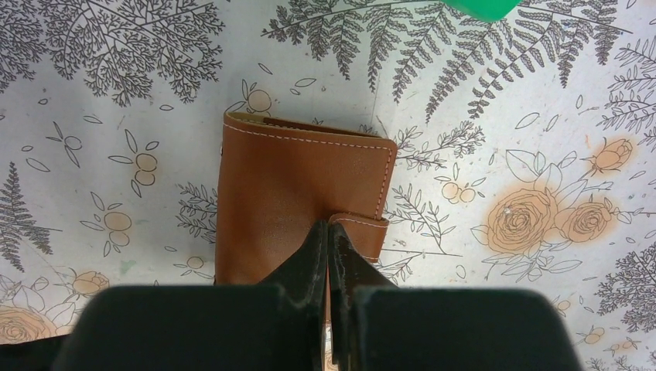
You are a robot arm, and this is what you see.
Question: the depth at pixel (265, 148)? [cm] Number only.
Answer: 13.8

Question: Which one is closer to the lens, pixel (393, 62) or pixel (439, 250), in this image?
Answer: pixel (393, 62)

Question: Less than 10 centimetres between the lens and pixel (459, 138)? (Y/N)
Answer: N

